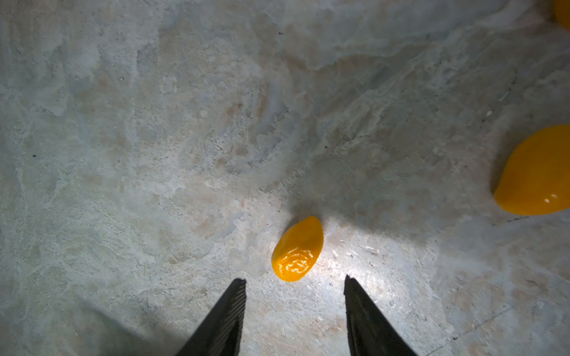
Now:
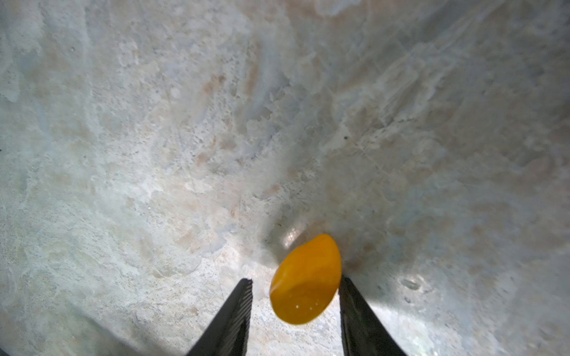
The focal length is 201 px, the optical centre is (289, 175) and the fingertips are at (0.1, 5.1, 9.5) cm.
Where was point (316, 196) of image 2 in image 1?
[305, 188]
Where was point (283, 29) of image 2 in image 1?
[284, 75]
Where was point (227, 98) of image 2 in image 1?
[243, 119]
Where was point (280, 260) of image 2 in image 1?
[278, 239]
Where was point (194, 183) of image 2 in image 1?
[213, 181]
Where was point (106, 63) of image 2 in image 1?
[149, 90]
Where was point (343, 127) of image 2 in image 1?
[324, 140]
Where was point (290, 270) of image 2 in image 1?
[285, 245]
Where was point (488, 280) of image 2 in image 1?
[422, 243]
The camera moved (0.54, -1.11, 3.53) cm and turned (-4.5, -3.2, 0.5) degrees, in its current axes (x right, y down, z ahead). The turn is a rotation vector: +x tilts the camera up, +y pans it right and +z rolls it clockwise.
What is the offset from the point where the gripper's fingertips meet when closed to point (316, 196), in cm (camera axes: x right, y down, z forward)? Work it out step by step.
Same point in image 1: (305, 188)
Lens distortion: small
Corrected for the turn = (305, 188) rotated by (4.5, 3.2, -0.5) degrees = (316, 172)
Disparity in y = 172 - 196 = -24 px
Pixels from centre = 172 - 175 = -3 px
Depth = (focal length * move down - pixels from centre * move ahead) / disparity = (201 * (-1.11) - (-3) * 3.53) / (-24) = (-223.11 - (-10.59)) / (-24) = -212.52 / (-24) = 8.9 cm
Right of the camera = (x - centre x) * depth / focal length = (316 - 289) * 8.9 / 201 = 1.2 cm
Down from the camera = (y - centre y) * depth / focal length = (196 - 175) * 8.9 / 201 = 0.9 cm
Offset = (right, down, depth) - fingertips = (1.2, 0.9, 8.9) - (0.1, 5.1, 9.5) = (1.1, -4.2, -0.6) cm
Between the fingers? no
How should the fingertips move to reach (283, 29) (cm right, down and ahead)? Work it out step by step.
Same point in image 1: (284, 75)
Lens distortion: small
Corrected for the turn = (284, 75) rotated by (4.5, 3.2, -0.5) degrees = (294, 54)
Disparity in y = 54 - 29 = 25 px
Pixels from centre = 54 - 175 = -121 px
Depth = (focal length * move down - pixels from centre * move ahead) / disparity = (201 * (-1.11) - (-121) * 3.53) / 25 = (-223.11 - (-427.13)) / 25 = 204.02 / 25 = 8.2 cm
Right of the camera ~ -0.3 cm
Down from the camera ~ -5.6 cm
Offset = (right, down, depth) - fingertips = (-0.3, -5.6, 8.2) - (0.1, 5.1, 9.5) = (-0.4, -10.7, -1.3) cm
Between the fingers? no
